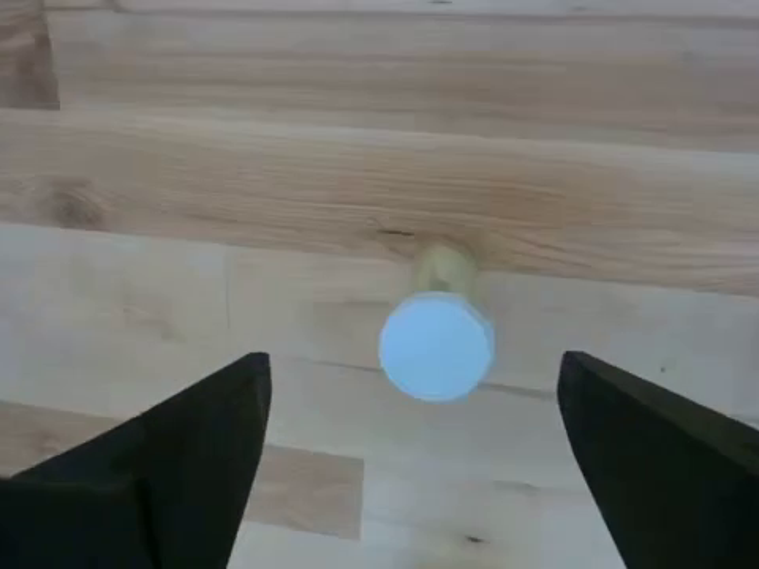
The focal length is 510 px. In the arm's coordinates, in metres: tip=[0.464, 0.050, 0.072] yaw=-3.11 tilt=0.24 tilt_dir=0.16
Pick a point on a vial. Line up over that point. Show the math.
Vial: at (438, 339)
Where the gripper would land: (420, 357)
Gap right in the picture ~ 0.004 m
Gap up in the picture ~ 0.005 m
Picture right, in the arm's axes = (cos(yaw), sin(yaw)) = (cos(-3.11), sin(-3.11)) = (-1.000, -0.032)
Picture up, in the arm's axes = (-sin(yaw), cos(yaw)) = (0.032, -1.000)
Move = gap right * picture right + gap up * picture up = 0.004 * (-1.000, -0.032) + 0.005 * (0.032, -1.000) = (-0.004, -0.005) m
Goal = tip + move = (0.464, 0.050) + (-0.004, -0.005) = (0.460, 0.045) m
Distance to move = sqrt((-0.004)**2 + (-0.005)**2) = 0.006 m
Lined up before the move (within 0.02 m)? 0.006 < 0.02, so yes
